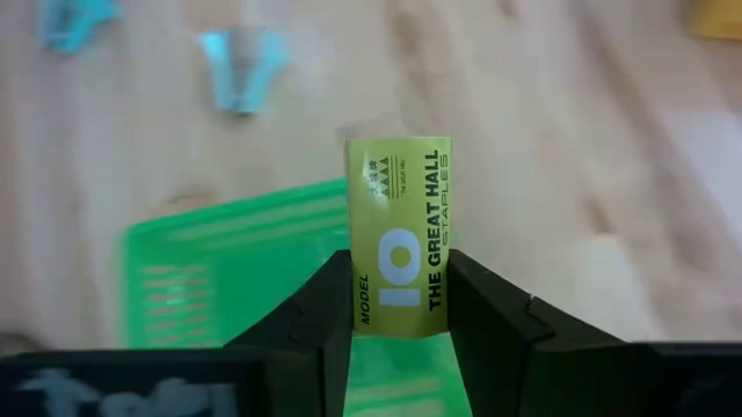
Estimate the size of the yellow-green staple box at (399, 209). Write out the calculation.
Real size ≈ 4.8 cm
Endpoints: (399, 138), (399, 336)
Apparent size = 336 − 138 = 198 px
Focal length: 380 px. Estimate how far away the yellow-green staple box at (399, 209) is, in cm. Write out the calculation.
Depth = focal length × real size / apparent size = 380 × 4.8 / 198 = 9.2 cm
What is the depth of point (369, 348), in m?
0.214
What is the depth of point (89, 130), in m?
0.264
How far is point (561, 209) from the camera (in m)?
0.221
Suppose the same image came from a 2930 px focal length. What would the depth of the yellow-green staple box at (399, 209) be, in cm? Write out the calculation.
Depth = focal length × real size / apparent size = 2930 × 4.8 / 198 = 71.0 cm
